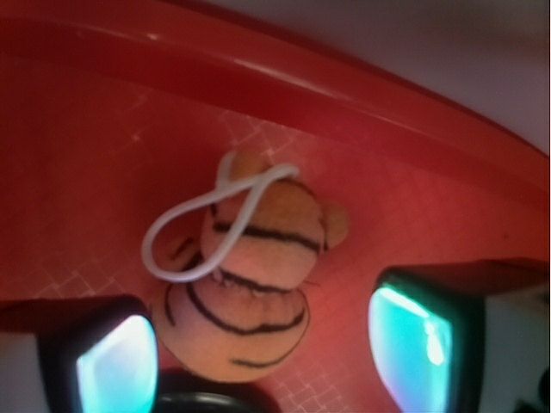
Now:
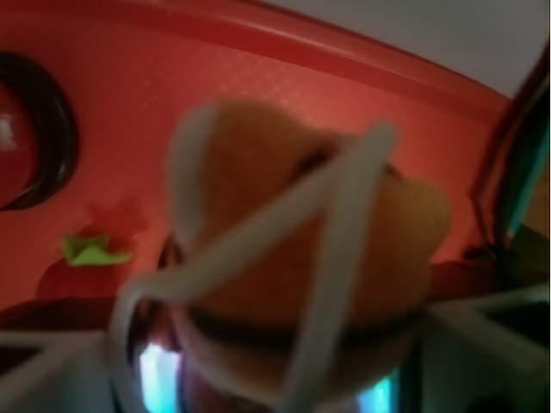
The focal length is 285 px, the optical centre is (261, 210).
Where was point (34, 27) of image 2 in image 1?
out of view
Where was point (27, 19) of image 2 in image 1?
out of view
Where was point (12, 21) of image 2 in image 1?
out of view
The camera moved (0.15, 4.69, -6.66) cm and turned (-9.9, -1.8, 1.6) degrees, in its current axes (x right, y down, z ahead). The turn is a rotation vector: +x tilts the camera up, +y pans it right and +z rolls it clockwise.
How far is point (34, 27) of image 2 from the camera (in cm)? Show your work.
Same point in image 1: out of view, so can't triangulate
Depth by eye ≈ 12.8 cm
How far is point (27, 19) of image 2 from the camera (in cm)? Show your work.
Same point in image 1: out of view, so can't triangulate
Depth by eye ≈ 12.6 cm
